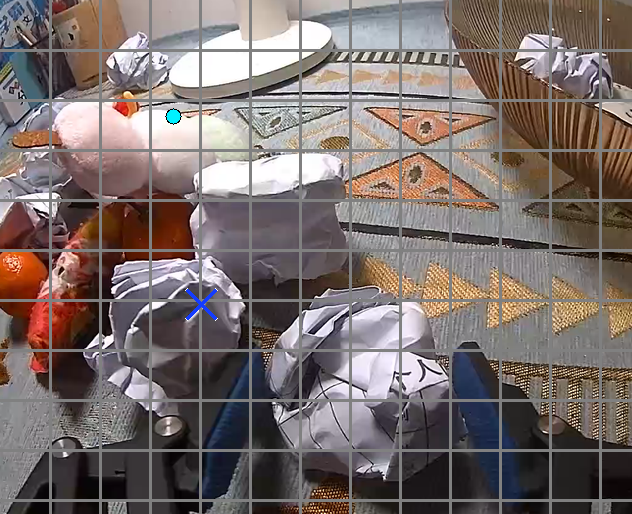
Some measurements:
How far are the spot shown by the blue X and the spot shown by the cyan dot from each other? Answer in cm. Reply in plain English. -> As the crow flies, the spot shown by the blue X to the spot shown by the cyan dot is 9.5 cm.
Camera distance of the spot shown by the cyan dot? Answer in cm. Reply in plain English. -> The spot shown by the cyan dot sits 15.8 cm from the camera.
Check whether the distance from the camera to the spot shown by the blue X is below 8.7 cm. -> no
